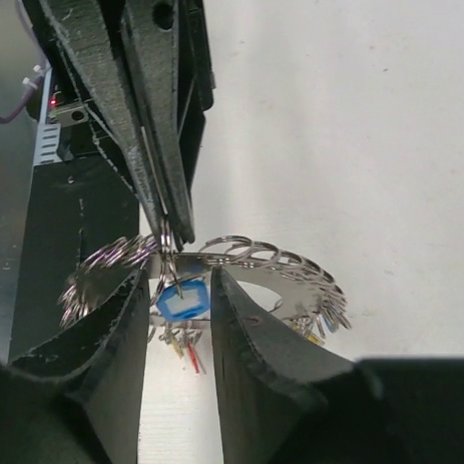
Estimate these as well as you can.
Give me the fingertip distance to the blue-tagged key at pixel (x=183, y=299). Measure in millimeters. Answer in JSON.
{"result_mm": 25}
